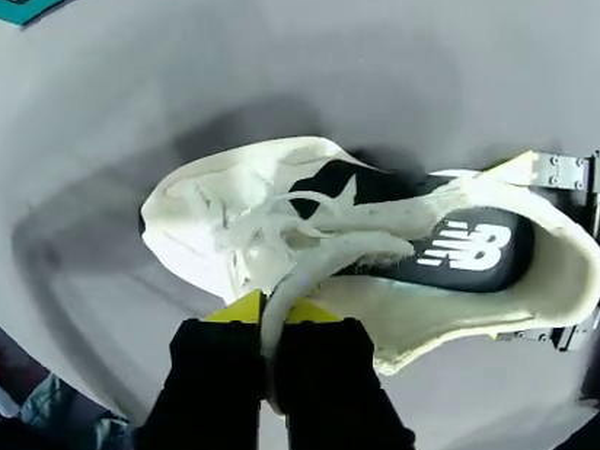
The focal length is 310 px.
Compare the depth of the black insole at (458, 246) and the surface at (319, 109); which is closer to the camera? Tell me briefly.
I'd say the black insole at (458, 246).
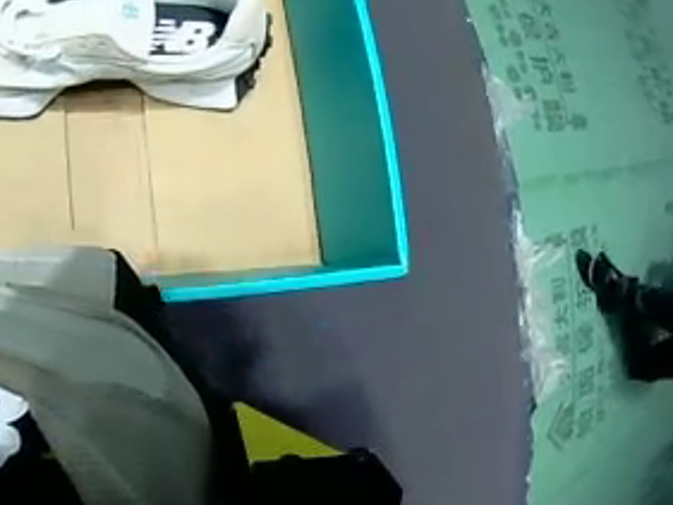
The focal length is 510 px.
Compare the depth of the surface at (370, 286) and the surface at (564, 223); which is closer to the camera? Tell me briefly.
I'd say the surface at (370, 286).
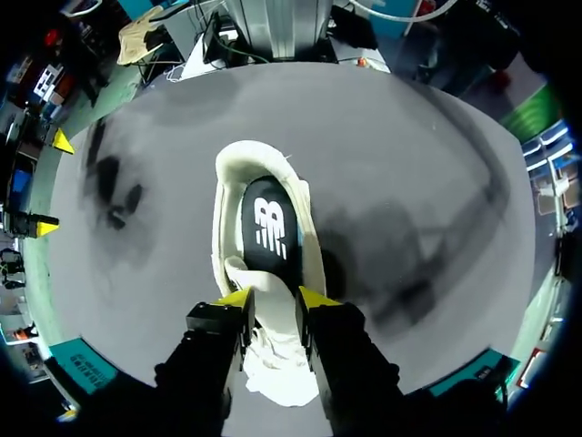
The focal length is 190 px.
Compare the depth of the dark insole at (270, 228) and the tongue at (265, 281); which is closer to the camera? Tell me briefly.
I'd say the tongue.
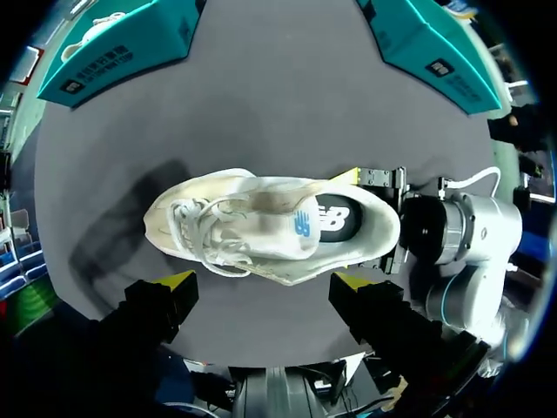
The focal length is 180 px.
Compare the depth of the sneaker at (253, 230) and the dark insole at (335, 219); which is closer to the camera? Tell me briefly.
I'd say the sneaker.
